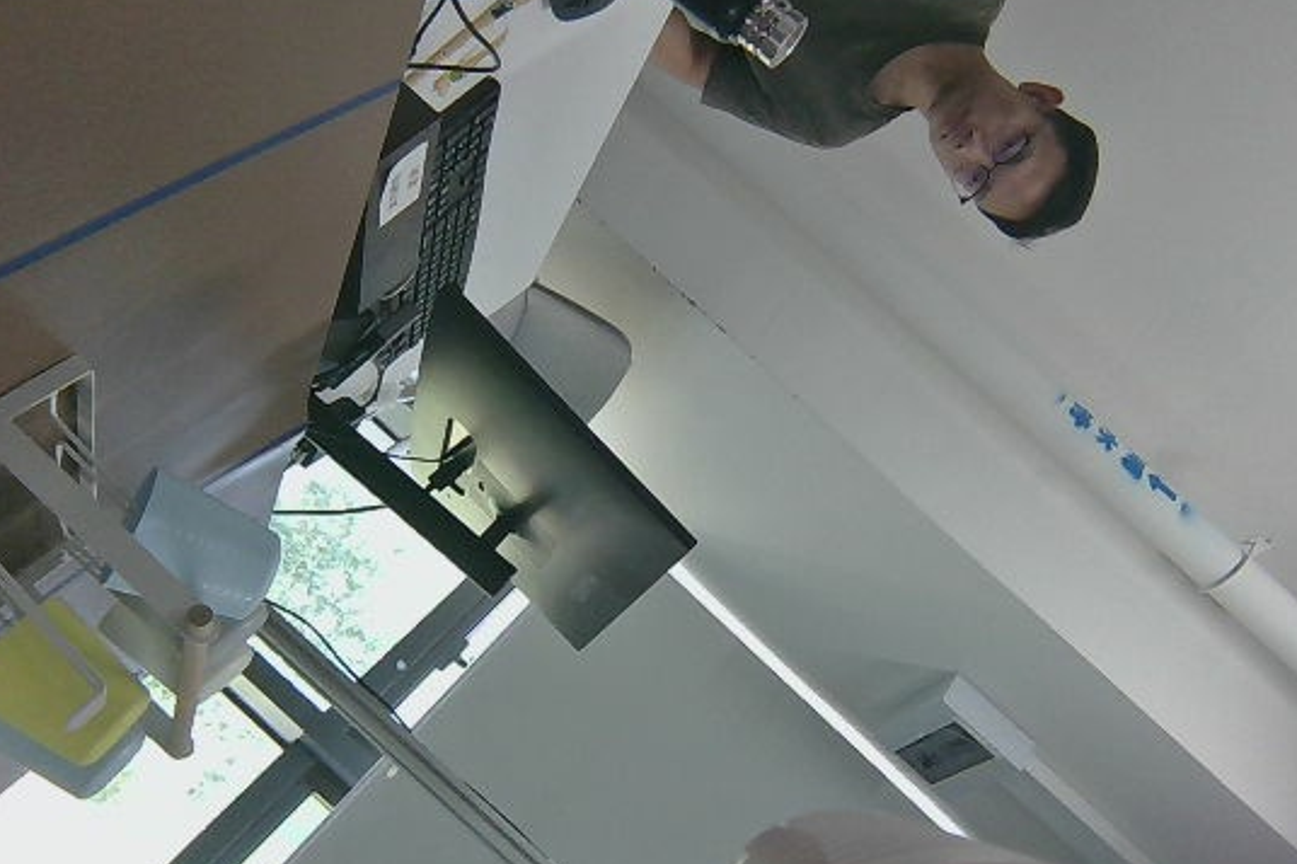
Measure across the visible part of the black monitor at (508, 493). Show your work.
Physical span ≈ 30.9 cm
Opposite edges: (417, 397), (620, 611)
Apparent span = √((620 − 417)² + (611 − 397)²) = 295 px
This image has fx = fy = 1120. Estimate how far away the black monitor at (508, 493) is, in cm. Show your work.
Depth = focal length × physical span / apparent span = 1120 × 30.9 / 295 = 117.3 cm
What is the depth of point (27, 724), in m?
0.640
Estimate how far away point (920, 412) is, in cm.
245.7
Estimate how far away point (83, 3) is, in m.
0.456
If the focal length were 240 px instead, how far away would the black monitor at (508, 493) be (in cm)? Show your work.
Depth = focal length × physical span / apparent span = 240 × 30.9 / 295 = 25.1 cm
